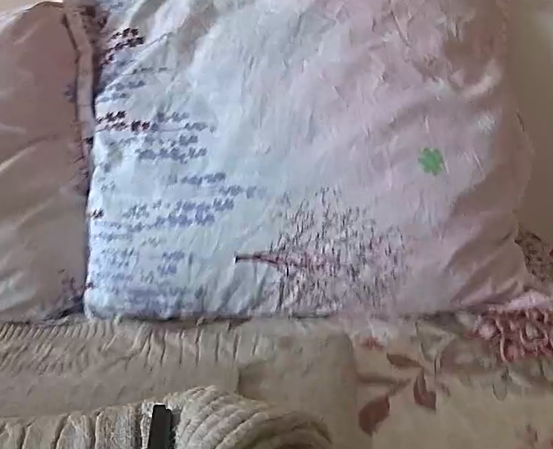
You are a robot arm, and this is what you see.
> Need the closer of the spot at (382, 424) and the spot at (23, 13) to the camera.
The spot at (382, 424).
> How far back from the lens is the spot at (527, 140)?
The spot at (527, 140) sits about 41.8 cm away.
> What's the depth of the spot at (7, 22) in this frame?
It's 36.9 cm away.
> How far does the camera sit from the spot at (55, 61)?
Somewhere near 39.4 cm.
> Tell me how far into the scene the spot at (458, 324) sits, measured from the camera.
Looks like 37.7 cm.
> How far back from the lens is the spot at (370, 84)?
About 37.1 cm.
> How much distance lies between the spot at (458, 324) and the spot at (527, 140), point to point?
Looks like 20.4 cm.
